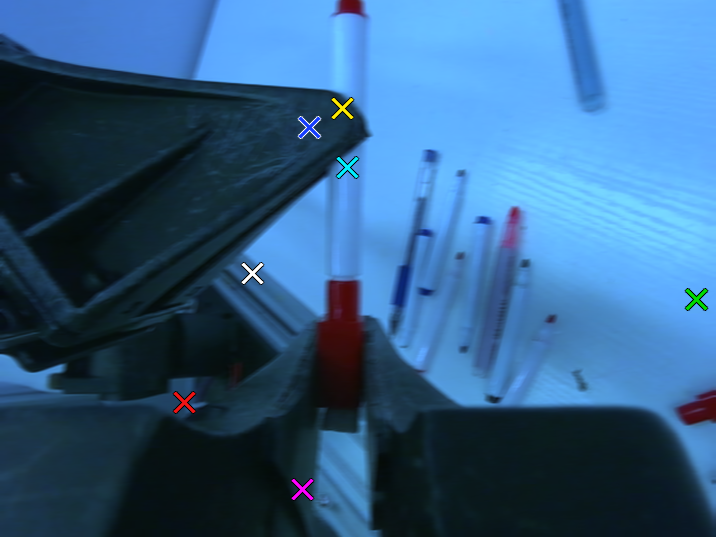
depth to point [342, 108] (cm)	11
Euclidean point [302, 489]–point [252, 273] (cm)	39
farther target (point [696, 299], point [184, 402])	point [184, 402]
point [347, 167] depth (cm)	12
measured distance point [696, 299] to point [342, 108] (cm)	20
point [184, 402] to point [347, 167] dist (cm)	47
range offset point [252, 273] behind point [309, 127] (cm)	35
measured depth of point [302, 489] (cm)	9
